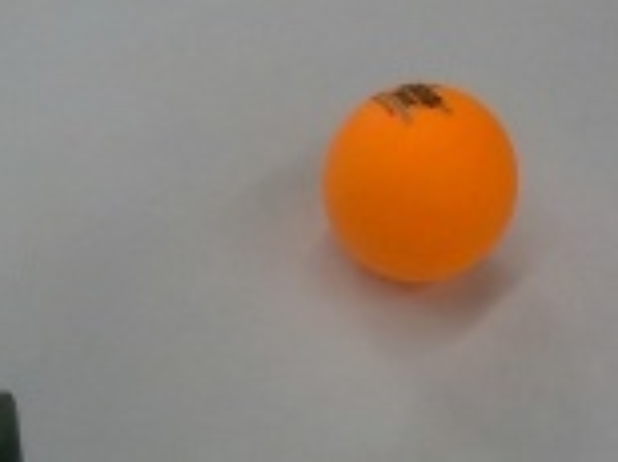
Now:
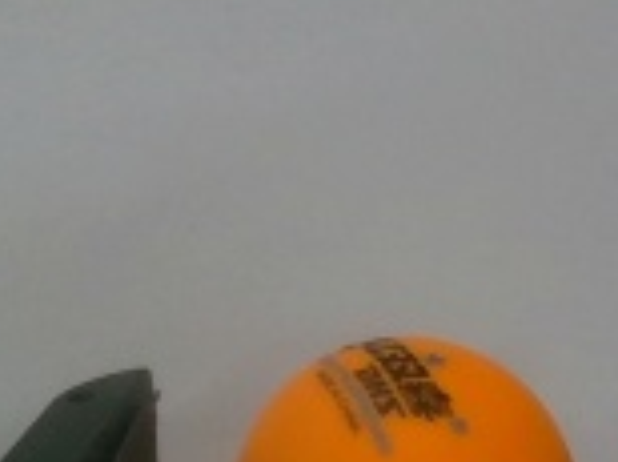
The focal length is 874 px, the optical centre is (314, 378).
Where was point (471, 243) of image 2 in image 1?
[468, 80]
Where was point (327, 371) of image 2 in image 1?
[377, 97]
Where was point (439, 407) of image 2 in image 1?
[436, 101]
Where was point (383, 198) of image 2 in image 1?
[407, 54]
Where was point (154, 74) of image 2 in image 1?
out of view
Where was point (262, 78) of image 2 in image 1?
out of view
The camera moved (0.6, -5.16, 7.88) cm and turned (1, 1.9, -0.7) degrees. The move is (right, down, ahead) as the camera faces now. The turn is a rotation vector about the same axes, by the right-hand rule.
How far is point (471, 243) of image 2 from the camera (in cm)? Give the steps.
Same point in image 1: (468, 80)
Lens distortion: small
Without the rotation = (468, 80) rotated by (-1, -1.9, 0.7) degrees = (441, 100)
Shift in y = 100 − 243 = -143 px
Pixels from centre = 100 − 378 = -278 px
Depth = (focal length × move down − pixels from centre × move ahead) ÷ shift = (874 × (-5.16) − (-278) × 7.88) ÷ (-143) = (-4509.84 − (-2190.64)) ÷ (-143) = -2319.2 ÷ (-143) = 16.2 cm
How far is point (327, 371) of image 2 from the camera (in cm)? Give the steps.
Same point in image 1: (377, 97)
Lens distortion: small
Without the rotation = (377, 97) rotated by (-1, -1.9, 0.7) degrees = (351, 115)
Shift in y = 115 − 371 = -256 px
Pixels from centre = 115 − 378 = -263 px
Depth = (focal length × move down − pixels from centre × move ahead) ÷ shift = (874 × (-5.16) − (-263) × 7.88) ÷ (-256) = (-4509.84 − (-2072.44)) ÷ (-256) = -2437.4 ÷ (-256) = 9.5 cm
